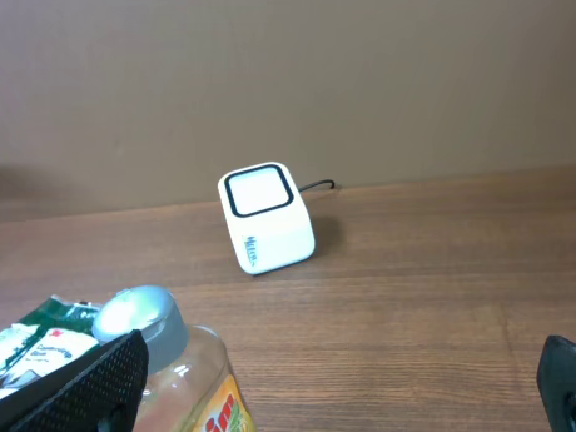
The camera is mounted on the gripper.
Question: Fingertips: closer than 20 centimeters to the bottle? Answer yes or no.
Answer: yes

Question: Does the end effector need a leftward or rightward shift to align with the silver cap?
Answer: left

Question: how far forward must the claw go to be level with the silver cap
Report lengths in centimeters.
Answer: 5.6

